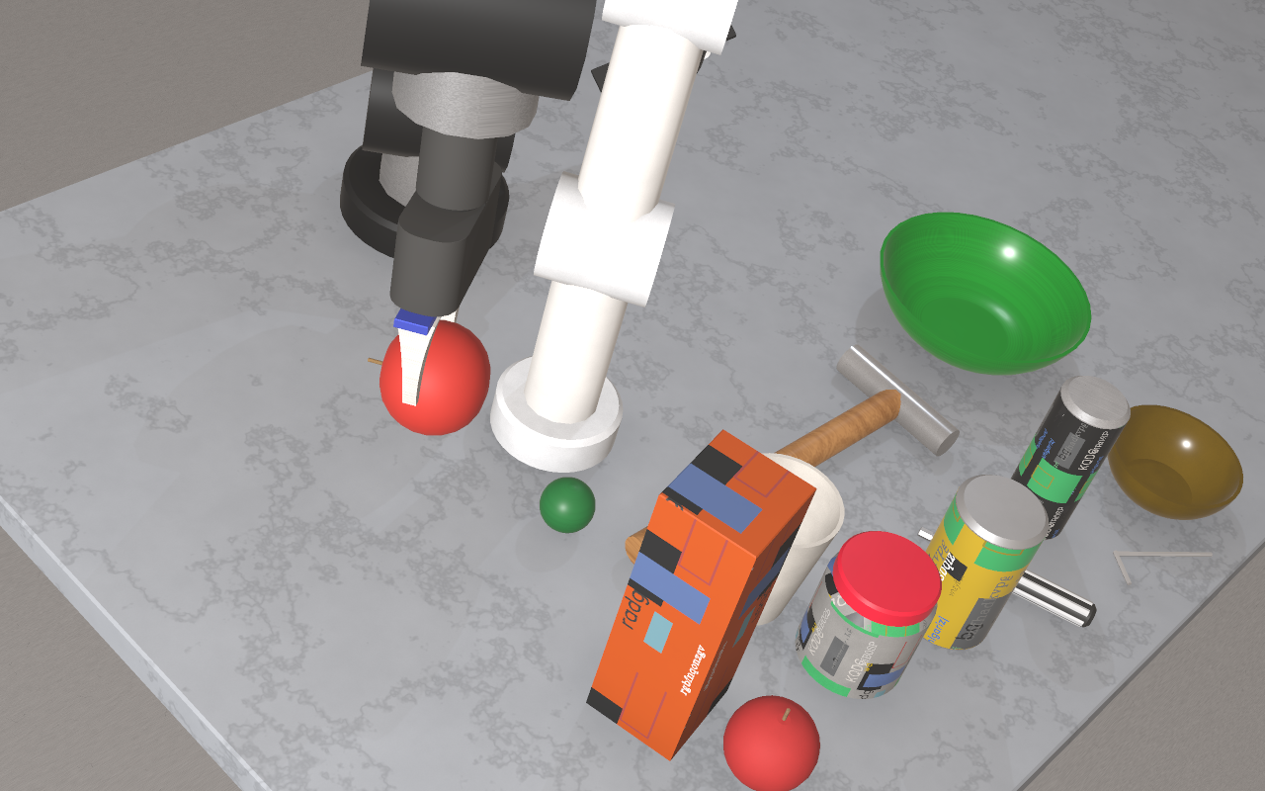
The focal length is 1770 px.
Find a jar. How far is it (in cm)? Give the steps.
Pixel: (869, 614)
Edges: (831, 690), (906, 539)
Size in pixels = √((906 − 831)² + (690 − 539)²) = 169 px
Real size ≈ 11.5 cm
Depth = focal length × real size / size in pixels = 1770 × 11.5 / 169 = 120.4 cm
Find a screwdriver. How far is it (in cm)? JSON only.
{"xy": [1048, 595], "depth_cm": 129.8}
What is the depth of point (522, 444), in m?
1.283
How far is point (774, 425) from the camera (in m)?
1.385
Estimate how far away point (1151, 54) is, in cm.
192.4
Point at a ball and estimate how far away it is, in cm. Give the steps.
Pixel: (567, 504)
Edges: (540, 504), (595, 504)
Size in pixels = 595 − 540 = 55 px
Real size ≈ 3.9 cm
Depth = focal length × real size / size in pixels = 1770 × 3.9 / 55 = 125.5 cm
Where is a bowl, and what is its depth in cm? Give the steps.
Pixel: (982, 294)
Edges: (882, 246), (1078, 344)
Size in pixels = √((1078 − 882)² + (344 − 246)²) = 219 px
Real size ≈ 18.2 cm
Depth = focal length × real size / size in pixels = 1770 × 18.2 / 219 = 147.1 cm
